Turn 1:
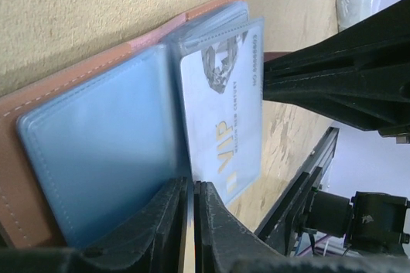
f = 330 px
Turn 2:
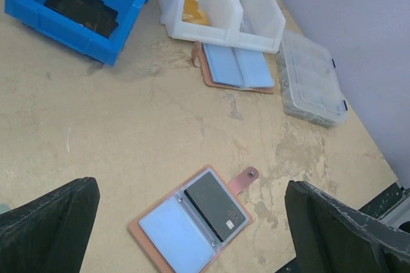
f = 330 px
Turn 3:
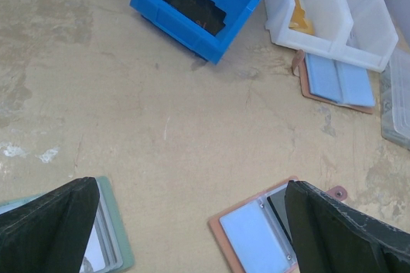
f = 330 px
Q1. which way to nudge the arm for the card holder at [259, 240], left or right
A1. right

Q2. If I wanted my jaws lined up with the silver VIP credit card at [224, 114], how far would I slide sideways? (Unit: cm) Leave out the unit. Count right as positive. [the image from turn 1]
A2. 1.5

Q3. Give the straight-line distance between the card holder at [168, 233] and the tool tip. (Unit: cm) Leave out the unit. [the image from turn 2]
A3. 29.0

